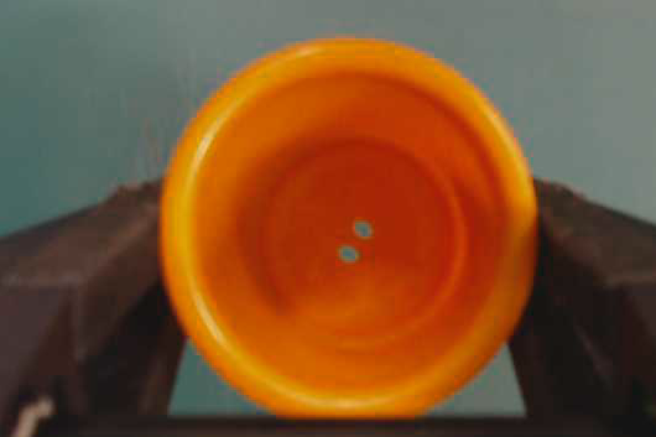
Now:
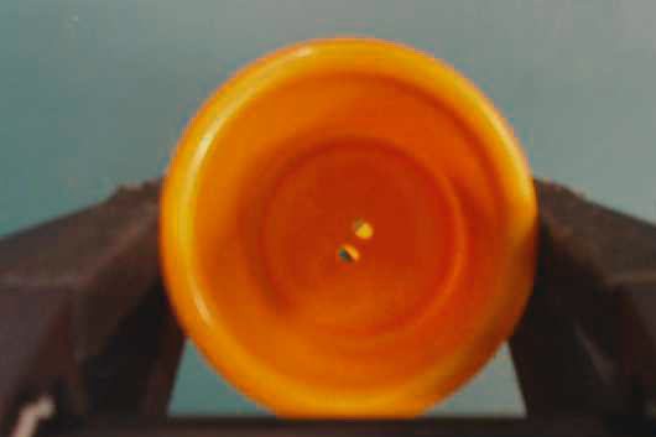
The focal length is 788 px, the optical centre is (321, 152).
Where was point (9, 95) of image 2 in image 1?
[29, 14]
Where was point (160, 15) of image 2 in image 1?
out of view
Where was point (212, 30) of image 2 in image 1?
out of view
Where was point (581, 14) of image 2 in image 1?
out of view
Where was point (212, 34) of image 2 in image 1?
out of view
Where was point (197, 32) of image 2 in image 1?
out of view
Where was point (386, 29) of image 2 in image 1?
out of view
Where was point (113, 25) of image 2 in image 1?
out of view
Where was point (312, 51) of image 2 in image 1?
moved
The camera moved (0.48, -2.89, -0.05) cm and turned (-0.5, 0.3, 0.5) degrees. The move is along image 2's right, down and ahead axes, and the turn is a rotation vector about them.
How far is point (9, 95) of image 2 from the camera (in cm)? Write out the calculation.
Same point in image 1: (29, 14)
Lens distortion: small
Corrected for the turn = (29, 14) rotated by (0.5, -0.3, -0.5) degrees = (23, 9)
Shift in y = 9 − 95 = -86 px
Pixels from centre = 9 − 152 = -143 px
Depth = (focal length × move down − pixels from centre × move ahead) / shift = (788 × (-2.89) − (-143) × (-0.05)) / (-86) = (-2277.32 − 7.15) / (-86) = -2284.47 / (-86) = 26.6 cm
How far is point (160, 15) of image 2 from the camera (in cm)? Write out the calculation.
Same point in image 1: out of view, so can't triangulate
Estimated depth ≈ 26.2 cm
